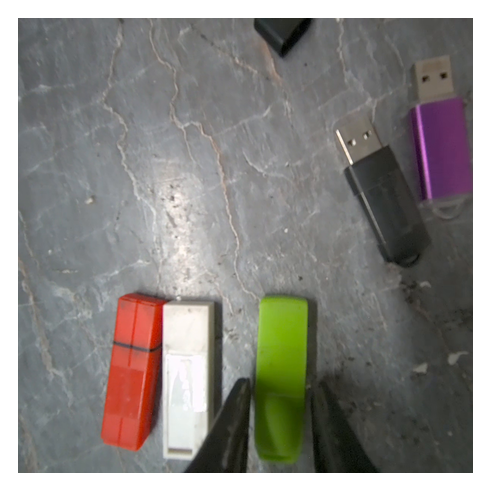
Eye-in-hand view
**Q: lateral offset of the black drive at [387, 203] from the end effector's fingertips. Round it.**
0.04 m right

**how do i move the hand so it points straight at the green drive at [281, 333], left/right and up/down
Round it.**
0.00 m left, 0.02 m up

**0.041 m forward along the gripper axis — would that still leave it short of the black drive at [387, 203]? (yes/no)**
no

